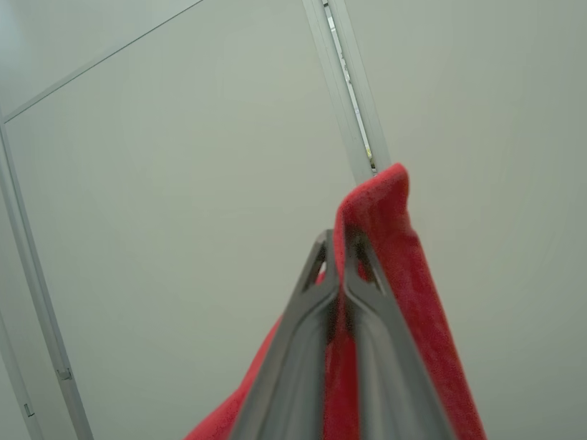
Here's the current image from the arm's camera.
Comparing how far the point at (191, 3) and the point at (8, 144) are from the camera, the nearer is the point at (191, 3).
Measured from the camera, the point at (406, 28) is 23.1 inches away.
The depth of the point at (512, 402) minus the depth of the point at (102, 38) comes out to -10.3 inches.
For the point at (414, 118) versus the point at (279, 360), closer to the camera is the point at (279, 360).
